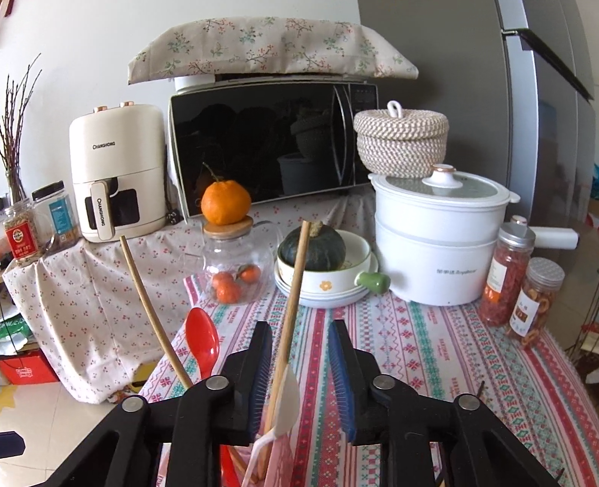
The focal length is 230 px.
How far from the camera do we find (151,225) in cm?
56.6

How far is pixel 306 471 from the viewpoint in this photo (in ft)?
0.654

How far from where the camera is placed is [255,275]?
51.3 cm

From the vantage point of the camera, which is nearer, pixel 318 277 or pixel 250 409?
pixel 250 409

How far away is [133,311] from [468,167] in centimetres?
90.2

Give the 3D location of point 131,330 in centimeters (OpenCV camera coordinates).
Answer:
(-41.9, 21.3, 57.8)

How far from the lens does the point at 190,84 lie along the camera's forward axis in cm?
43.2

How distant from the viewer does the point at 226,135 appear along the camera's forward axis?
1.641 feet

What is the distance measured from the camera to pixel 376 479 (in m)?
0.181

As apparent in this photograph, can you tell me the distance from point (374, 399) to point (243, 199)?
406mm

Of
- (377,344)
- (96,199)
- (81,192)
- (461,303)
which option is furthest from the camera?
(81,192)

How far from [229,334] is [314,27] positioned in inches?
23.90

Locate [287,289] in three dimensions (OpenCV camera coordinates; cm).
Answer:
(-1.8, 7.2, 43.1)

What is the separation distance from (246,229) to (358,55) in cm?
44.9

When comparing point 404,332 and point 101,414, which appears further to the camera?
point 101,414

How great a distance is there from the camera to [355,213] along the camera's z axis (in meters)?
0.719

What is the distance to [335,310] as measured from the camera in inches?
16.89

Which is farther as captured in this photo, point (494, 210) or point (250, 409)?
point (494, 210)

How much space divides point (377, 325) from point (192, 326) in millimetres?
285

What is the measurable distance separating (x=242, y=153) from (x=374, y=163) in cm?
25.8

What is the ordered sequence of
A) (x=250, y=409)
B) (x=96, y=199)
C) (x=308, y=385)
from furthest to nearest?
1. (x=96, y=199)
2. (x=308, y=385)
3. (x=250, y=409)

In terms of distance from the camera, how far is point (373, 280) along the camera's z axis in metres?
0.381

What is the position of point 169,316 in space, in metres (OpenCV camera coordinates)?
(-0.323, 0.180, 0.622)
